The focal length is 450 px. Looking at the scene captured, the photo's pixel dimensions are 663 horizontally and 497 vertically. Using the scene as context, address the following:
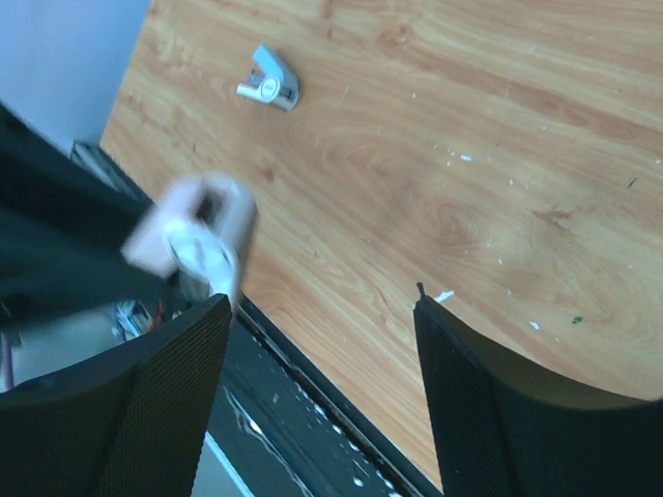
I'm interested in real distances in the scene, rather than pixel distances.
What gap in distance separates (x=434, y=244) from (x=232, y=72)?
1.006ft

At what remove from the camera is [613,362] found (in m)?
0.257

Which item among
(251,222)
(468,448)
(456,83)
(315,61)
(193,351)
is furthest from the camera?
(315,61)

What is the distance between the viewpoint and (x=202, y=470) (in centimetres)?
46.1

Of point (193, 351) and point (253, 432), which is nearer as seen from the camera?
point (193, 351)

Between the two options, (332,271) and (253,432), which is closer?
(332,271)

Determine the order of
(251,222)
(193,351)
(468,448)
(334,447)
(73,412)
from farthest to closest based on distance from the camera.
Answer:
(334,447) → (251,222) → (193,351) → (468,448) → (73,412)

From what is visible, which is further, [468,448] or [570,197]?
[570,197]

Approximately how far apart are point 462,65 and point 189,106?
33.7cm

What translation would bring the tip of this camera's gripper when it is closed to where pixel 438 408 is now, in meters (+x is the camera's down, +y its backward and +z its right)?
(0.022, 0.036, 0.031)

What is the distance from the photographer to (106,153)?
0.645 meters

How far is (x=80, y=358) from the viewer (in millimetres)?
626

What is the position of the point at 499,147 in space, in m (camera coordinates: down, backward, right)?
(-0.070, -0.307, 0.117)

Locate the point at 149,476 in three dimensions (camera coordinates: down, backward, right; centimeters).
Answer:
(4.5, -8.9, -3.6)

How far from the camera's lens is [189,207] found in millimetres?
150

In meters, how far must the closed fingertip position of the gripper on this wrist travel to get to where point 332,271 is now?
0.236

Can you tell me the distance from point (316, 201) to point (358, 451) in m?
0.214

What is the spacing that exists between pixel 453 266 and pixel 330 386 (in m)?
0.148

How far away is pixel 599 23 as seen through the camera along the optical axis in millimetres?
275

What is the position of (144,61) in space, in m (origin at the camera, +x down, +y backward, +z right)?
(-0.252, -0.600, -0.252)

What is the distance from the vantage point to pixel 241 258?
0.526 ft

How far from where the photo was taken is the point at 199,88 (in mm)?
521

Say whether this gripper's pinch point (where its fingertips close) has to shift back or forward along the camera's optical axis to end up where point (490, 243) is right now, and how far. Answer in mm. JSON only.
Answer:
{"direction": "forward", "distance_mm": 156}

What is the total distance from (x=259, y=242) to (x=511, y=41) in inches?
10.85

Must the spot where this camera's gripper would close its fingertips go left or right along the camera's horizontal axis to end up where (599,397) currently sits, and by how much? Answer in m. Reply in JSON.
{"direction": "right", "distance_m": 0.044}

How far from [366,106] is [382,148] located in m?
0.043

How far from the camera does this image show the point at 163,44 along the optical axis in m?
0.575
